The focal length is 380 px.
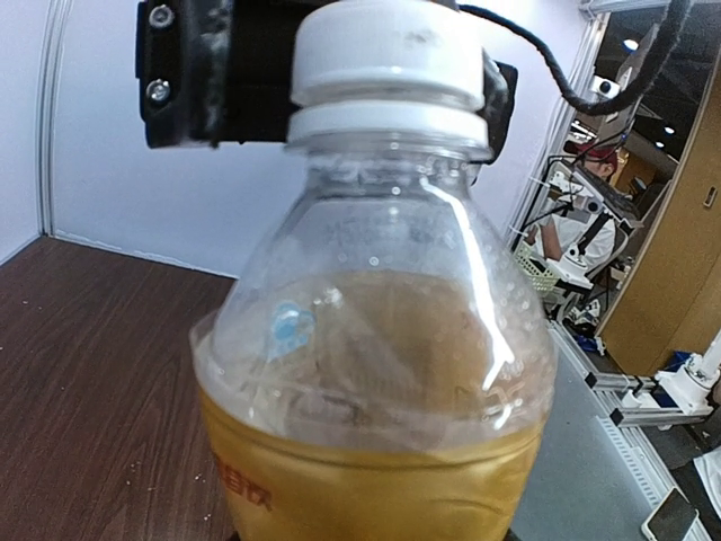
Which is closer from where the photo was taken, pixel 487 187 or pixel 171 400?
pixel 171 400

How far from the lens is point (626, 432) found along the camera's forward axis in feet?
1.951

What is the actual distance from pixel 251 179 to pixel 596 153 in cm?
68.8

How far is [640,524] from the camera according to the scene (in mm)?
397

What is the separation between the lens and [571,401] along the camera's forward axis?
2.117ft

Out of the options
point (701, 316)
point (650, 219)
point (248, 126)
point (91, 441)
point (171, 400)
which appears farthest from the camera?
point (650, 219)

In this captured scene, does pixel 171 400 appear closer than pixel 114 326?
Yes

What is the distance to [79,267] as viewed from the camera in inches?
22.17

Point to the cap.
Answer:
[390, 55]

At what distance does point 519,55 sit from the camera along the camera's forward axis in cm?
58.9

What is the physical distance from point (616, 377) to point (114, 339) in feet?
3.204

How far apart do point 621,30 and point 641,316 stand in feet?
9.932

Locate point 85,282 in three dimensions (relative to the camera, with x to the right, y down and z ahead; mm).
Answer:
(-498, 0, 535)

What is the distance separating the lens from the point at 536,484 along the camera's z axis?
449 millimetres

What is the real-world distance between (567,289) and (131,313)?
130.4cm

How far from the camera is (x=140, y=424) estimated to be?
364 millimetres

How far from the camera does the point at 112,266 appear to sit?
0.602 metres

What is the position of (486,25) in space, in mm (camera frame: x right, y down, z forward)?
(211, -467, 560)
